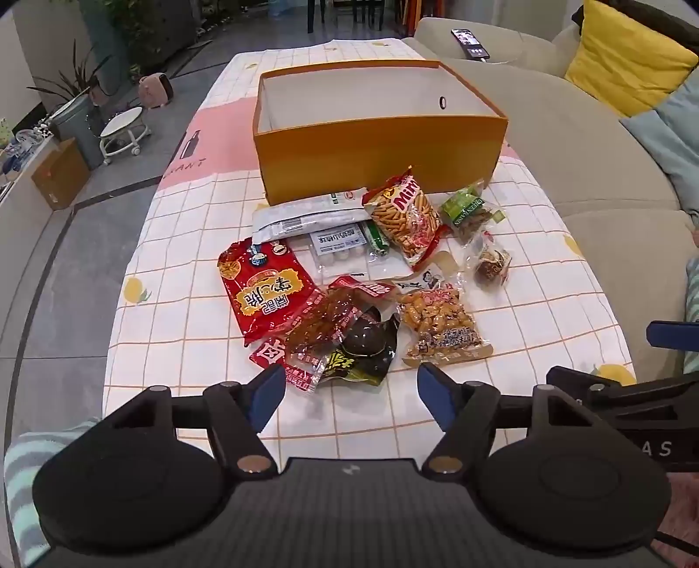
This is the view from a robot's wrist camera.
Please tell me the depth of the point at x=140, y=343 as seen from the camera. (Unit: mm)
about 296 mm

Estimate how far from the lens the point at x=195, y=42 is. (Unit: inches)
about 105.0 in

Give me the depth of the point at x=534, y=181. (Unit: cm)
about 43.8 cm

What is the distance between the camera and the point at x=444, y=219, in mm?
about 370 mm

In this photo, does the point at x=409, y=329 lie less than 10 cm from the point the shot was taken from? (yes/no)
no

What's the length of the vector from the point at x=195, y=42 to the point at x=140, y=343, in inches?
about 163.0 in

